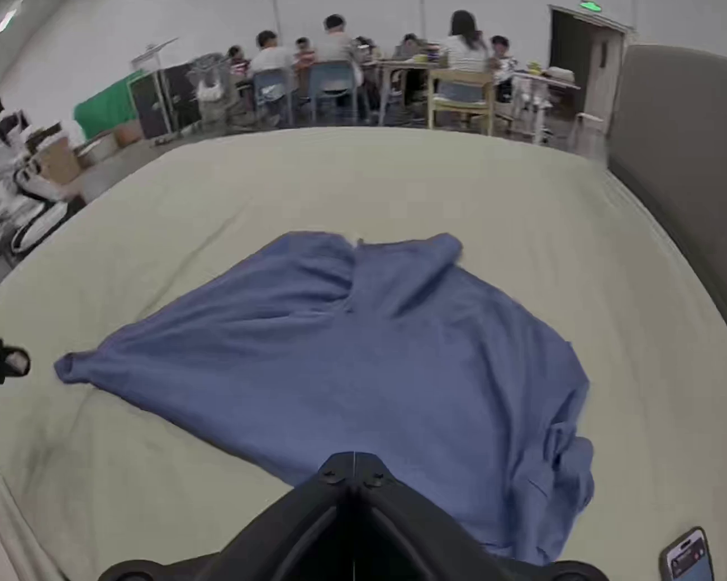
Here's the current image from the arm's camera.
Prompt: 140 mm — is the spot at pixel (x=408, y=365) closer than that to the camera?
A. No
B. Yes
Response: A

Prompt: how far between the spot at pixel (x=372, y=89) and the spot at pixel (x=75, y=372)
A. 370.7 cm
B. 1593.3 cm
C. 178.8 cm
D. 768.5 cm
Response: A

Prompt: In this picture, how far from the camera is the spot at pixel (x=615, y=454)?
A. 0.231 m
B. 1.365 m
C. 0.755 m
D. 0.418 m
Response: A

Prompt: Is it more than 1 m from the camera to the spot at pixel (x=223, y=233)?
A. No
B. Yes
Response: A

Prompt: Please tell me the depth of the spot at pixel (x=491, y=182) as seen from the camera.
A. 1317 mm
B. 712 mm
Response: B

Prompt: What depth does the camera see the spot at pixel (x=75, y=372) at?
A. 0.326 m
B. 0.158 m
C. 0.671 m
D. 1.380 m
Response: A

